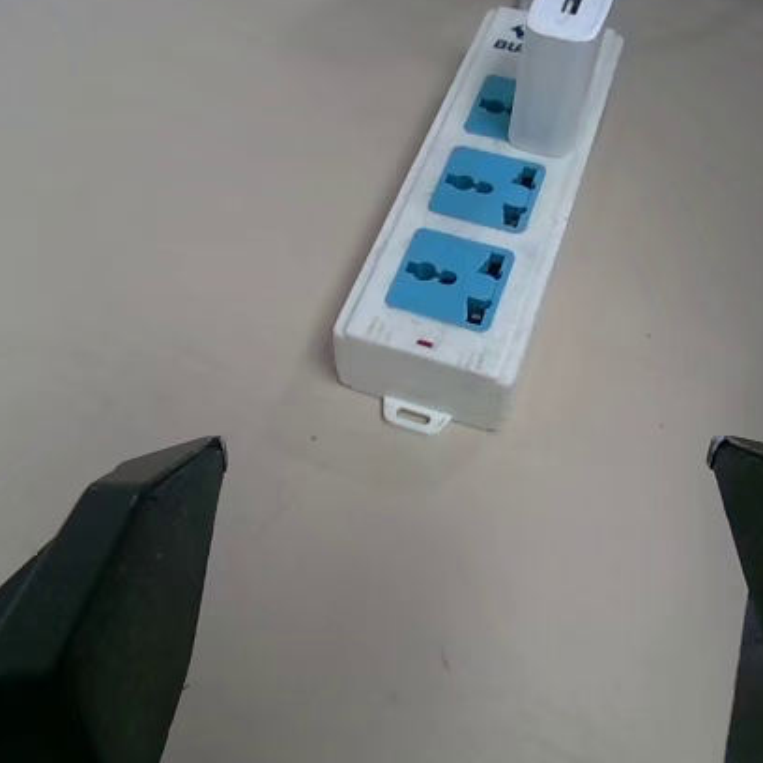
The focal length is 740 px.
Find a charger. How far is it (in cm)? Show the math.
Location: (563, 60)
Endpoints: (522, 50), (593, 68)
Size in pixels = sqrt((593 - 522)^2 + (68 - 50)^2) = 73 px
Physical size ≈ 2.3 cm
Depth = focal length * physical size / size in pixels = 740 * 2.3 / 73 = 23.3 cm
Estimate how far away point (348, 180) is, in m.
0.296
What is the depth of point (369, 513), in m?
0.231
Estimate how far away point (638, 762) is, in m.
0.197
